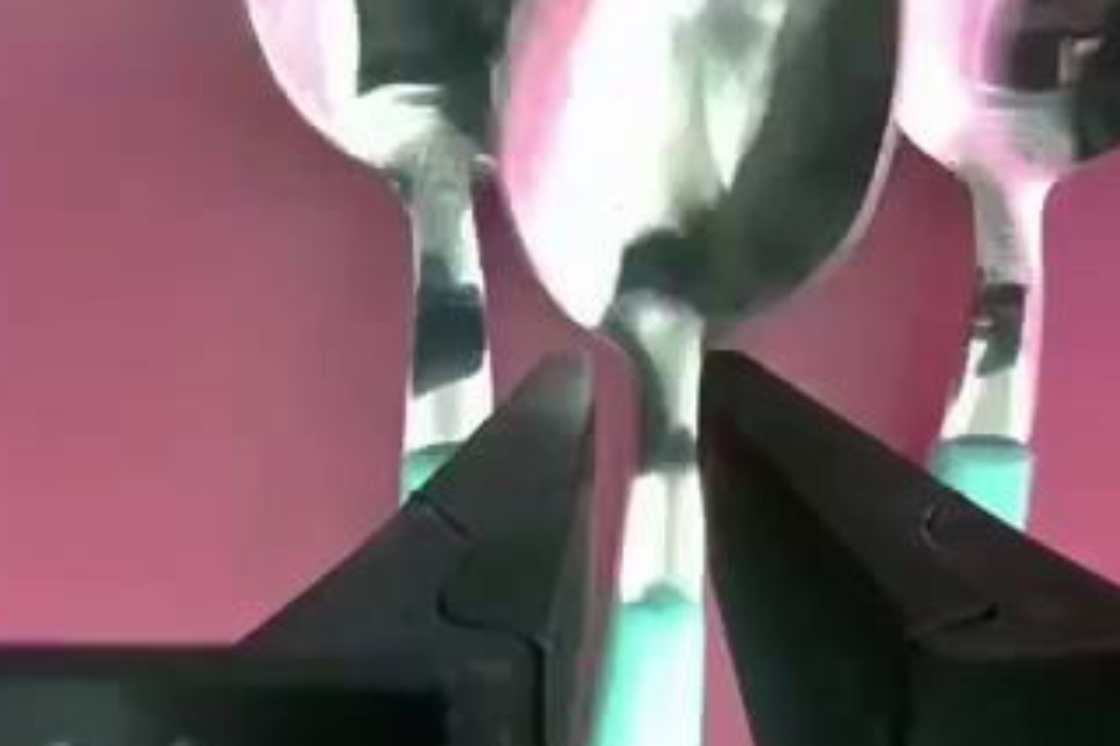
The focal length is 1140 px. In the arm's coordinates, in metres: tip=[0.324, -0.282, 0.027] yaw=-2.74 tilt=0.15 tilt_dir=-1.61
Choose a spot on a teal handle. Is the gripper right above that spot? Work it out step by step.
Teal handle: pixel (981, 464)
Spot straight below the gripper: (670, 410)
Offset right in the picture ≈ 0.034 m
Offset up in the picture ≈ -0.009 m
Picture right, in the arm's axes = (cos(yaw), sin(yaw)) = (cos(-2.74), sin(-2.74)) = (-0.920, -0.391)
Picture up, in the arm's axes = (-sin(yaw), cos(yaw)) = (0.391, -0.920)
Move = offset right * picture right + offset up * picture up = 0.034 * (-0.920, -0.391) + (-0.009) * (0.391, -0.920) = (-0.035, -0.005) m
New position = tip + move = (0.324, -0.282) + (-0.035, -0.005) = (0.289, -0.287) m
Distance to move = sqrt((-0.035)^2 + (-0.005)^2) = 0.035 m
Lined up (within 0.02 m)? 0.035 >= 0.02, so no
